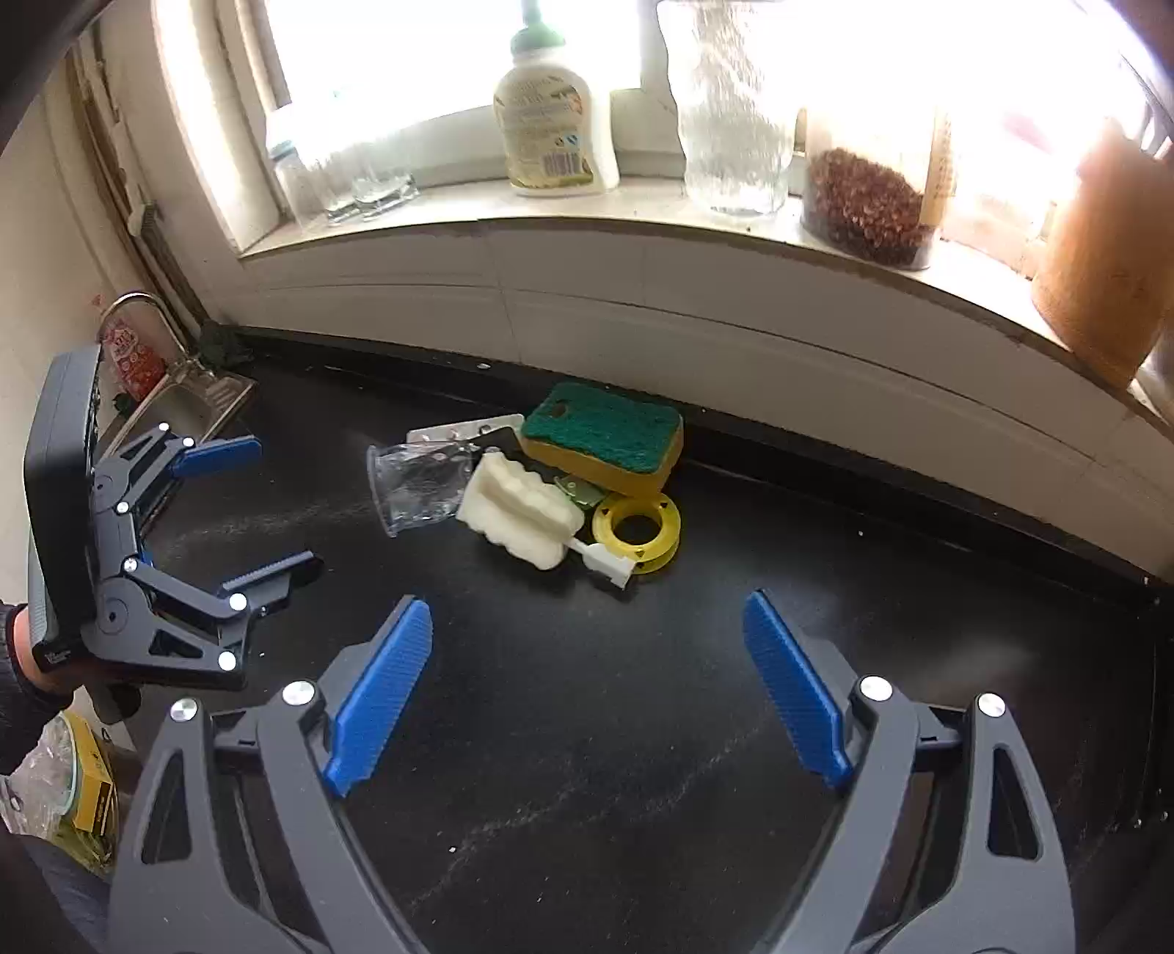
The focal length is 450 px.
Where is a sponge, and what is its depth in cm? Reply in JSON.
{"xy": [617, 442], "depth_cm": 27.6}
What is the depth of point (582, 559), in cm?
27.3
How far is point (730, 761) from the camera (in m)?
0.206
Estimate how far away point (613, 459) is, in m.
0.268
